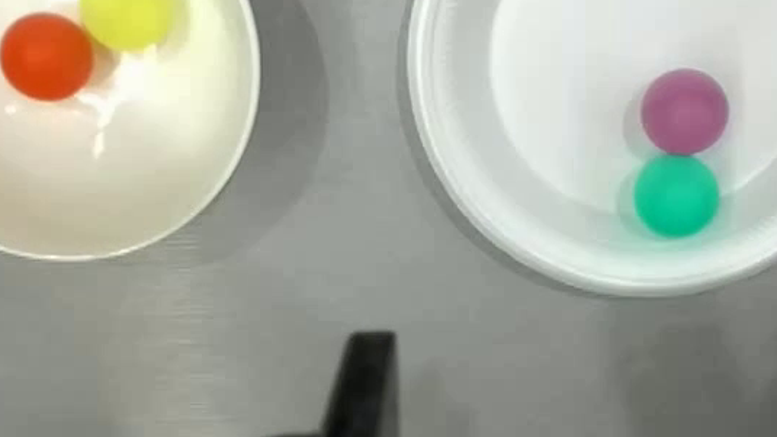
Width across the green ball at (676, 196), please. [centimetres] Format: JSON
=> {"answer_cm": 4.1}
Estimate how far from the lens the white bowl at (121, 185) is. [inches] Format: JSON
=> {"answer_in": 19.7}
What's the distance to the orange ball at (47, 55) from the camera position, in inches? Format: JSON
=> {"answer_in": 18.6}
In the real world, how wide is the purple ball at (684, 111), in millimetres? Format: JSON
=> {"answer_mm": 39}
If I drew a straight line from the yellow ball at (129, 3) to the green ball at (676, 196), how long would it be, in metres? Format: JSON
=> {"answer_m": 0.257}
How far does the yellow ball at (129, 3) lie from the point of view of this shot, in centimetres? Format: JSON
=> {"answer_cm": 46.3}
